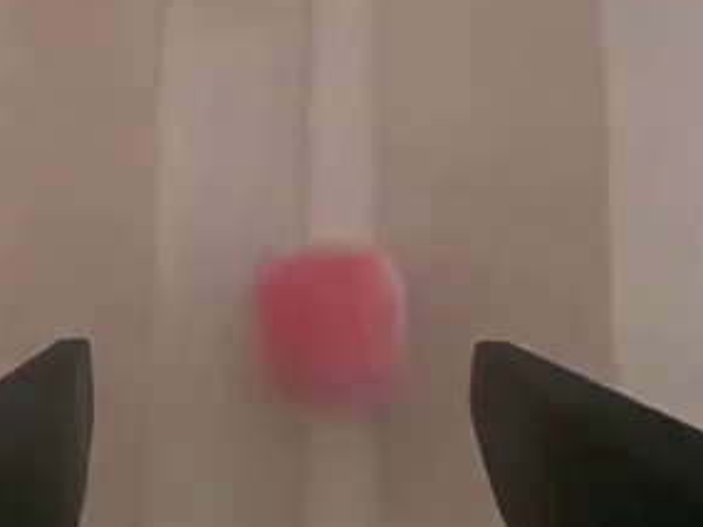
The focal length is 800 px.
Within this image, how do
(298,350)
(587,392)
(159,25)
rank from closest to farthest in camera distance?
(587,392) < (298,350) < (159,25)

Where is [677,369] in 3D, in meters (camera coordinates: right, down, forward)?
(0.067, 0.022, 0.185)

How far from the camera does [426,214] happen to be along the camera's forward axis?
0.184 meters

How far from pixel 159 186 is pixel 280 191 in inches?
1.07

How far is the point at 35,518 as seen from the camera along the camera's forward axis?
8.4cm

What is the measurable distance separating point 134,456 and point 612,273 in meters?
0.110

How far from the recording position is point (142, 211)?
0.175m

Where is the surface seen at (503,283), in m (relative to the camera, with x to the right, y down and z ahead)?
(0.032, 0.004, 0.183)

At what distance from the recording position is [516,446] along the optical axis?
0.101 metres

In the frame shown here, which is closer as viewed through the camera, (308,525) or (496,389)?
(496,389)

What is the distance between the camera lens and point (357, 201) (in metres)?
0.182

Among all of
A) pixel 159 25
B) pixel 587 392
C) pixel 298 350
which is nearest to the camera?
pixel 587 392

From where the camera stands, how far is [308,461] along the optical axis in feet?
0.563

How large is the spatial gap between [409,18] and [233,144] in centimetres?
5.0

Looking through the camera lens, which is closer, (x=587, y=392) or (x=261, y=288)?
(x=587, y=392)

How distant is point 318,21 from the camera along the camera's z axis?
18.7 cm

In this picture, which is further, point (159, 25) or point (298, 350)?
point (159, 25)

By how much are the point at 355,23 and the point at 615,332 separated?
8.8 centimetres

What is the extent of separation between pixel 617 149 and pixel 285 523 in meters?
0.109

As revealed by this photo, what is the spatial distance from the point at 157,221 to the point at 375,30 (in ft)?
0.217

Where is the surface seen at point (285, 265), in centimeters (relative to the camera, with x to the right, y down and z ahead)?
(-1.4, 0.0, 17.3)

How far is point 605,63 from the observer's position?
193mm

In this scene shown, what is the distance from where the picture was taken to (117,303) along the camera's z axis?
0.171 m
